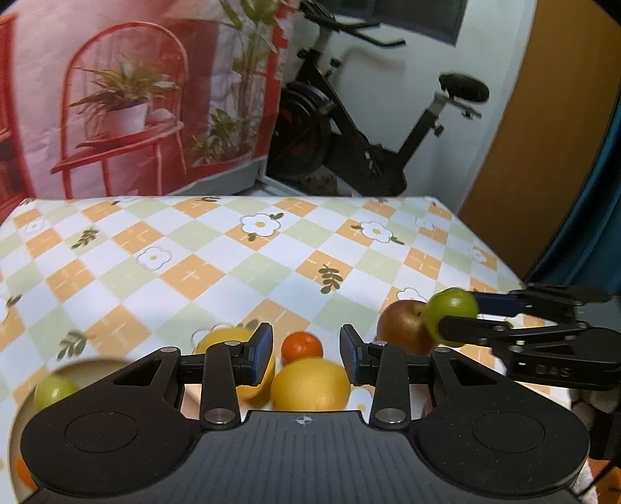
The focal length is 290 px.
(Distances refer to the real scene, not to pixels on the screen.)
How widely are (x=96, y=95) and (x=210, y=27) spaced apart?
42.3 cm

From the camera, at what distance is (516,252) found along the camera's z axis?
2.460ft

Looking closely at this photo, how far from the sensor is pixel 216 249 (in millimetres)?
356

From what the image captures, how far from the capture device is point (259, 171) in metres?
1.335

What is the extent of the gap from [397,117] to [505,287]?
1.143 m

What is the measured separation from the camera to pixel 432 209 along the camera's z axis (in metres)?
0.579

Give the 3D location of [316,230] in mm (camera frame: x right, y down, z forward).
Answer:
(18, -45, 424)

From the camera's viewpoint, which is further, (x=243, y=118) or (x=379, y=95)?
(x=379, y=95)

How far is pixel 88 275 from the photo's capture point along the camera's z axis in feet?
0.905

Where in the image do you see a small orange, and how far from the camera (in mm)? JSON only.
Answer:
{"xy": [302, 346], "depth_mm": 242}

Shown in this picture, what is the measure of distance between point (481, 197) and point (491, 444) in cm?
89.4

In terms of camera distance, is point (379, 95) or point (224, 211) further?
point (379, 95)

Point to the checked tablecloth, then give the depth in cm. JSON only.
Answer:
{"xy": [194, 248], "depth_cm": 34.9}

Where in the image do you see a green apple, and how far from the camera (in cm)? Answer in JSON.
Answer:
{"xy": [450, 310], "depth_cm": 19.7}

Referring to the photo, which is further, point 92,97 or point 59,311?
point 92,97

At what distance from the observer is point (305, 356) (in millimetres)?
237

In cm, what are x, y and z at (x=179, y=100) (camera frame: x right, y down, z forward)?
(-39.6, -51.2, 76.2)

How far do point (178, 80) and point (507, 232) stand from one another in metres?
1.119

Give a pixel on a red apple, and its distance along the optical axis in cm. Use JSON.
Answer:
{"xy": [402, 324], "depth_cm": 24.7}

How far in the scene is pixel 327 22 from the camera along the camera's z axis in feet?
2.665

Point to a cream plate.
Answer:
(19, 417)

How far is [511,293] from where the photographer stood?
198mm
